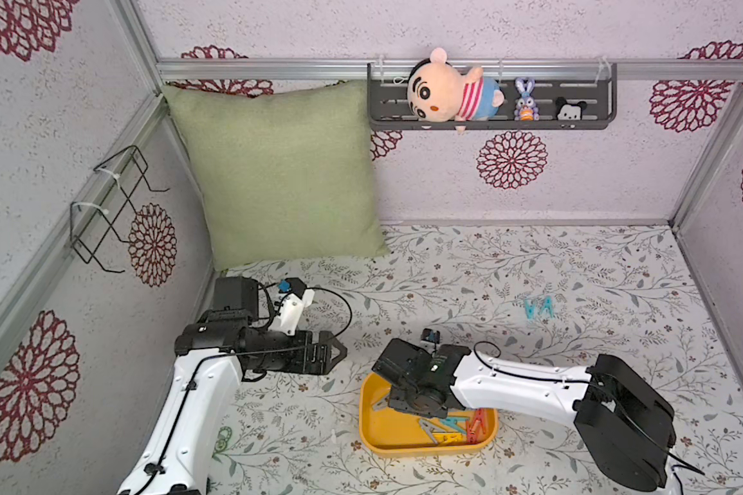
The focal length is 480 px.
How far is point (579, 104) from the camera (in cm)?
94.8
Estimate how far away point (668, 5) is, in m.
0.89
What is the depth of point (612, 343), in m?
1.02
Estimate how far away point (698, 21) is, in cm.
90.6
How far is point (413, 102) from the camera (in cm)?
89.5
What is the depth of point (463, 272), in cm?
114.3
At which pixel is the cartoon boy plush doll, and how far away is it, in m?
(439, 90), 0.861 m
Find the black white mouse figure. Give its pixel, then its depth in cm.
(566, 110), 93.7 cm
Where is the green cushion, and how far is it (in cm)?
(287, 175), 98.5 cm
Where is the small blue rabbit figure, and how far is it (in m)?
(527, 108), 0.921 m
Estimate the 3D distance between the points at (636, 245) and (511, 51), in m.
0.57
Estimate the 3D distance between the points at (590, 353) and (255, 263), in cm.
79.8
